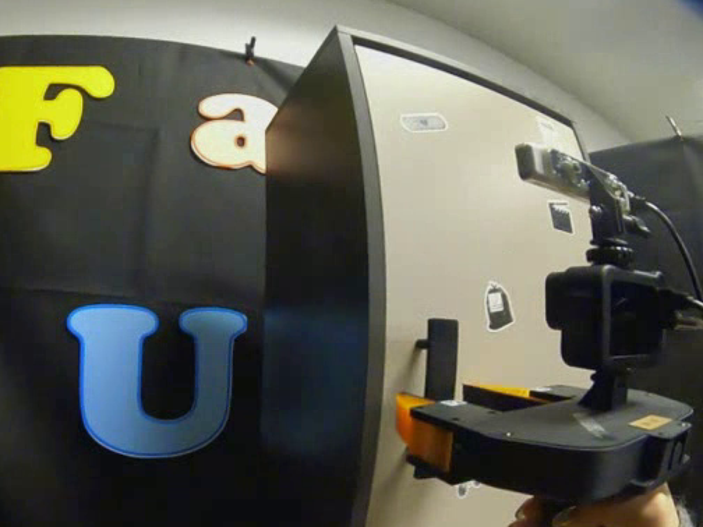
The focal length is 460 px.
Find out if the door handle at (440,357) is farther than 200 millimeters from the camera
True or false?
true

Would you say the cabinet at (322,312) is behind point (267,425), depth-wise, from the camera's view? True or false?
false

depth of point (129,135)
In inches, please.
approx. 30.0 inches

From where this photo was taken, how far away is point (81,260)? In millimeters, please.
approx. 649 millimeters

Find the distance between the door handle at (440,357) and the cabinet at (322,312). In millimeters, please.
approx. 150 millimeters

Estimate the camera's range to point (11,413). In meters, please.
approx. 0.516 meters

